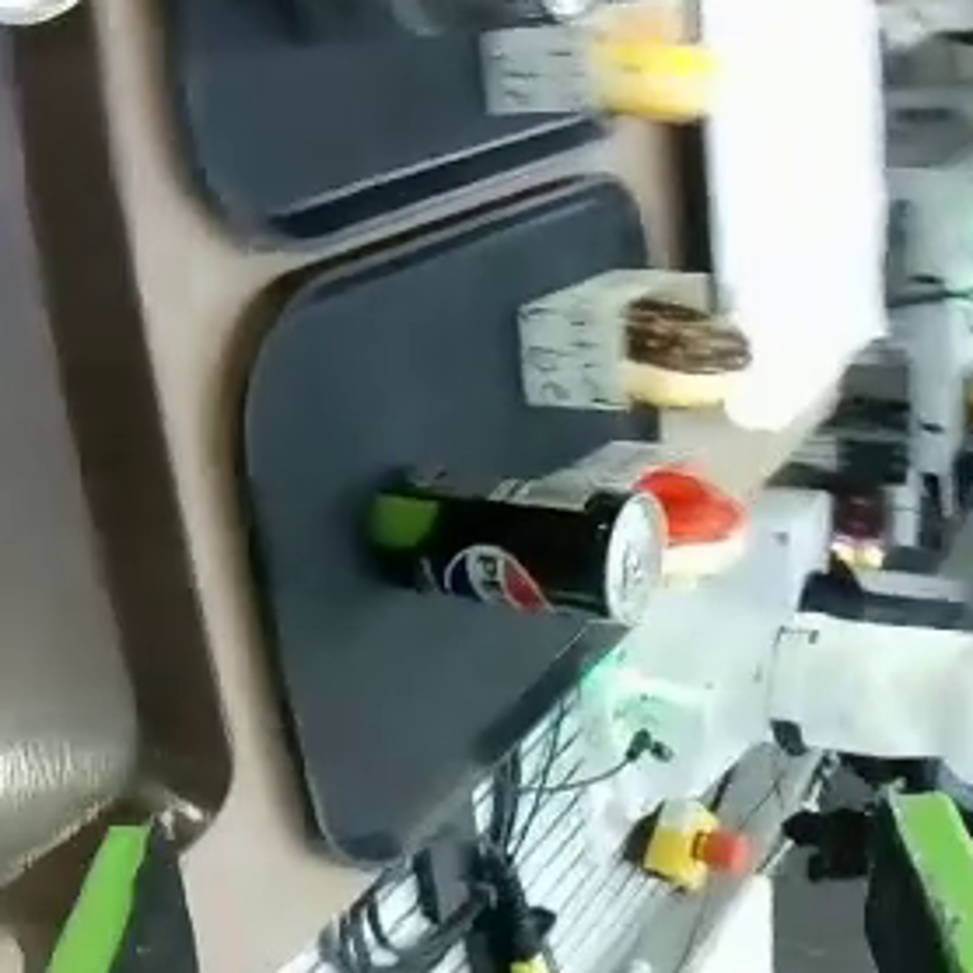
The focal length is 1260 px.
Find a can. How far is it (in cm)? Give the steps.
Location: (523, 544)
Edge pixels: (368, 529), (664, 560)
Span in pixels = √((664 - 368)² + (560 - 529)²) = 298 px
Real span ≈ 12.3 cm
Depth = focal length · real span / span in pixels = 1260 · 12.3 / 298 = 52.0 cm
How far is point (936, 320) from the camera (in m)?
2.52
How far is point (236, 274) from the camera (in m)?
0.45
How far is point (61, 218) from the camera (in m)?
0.36
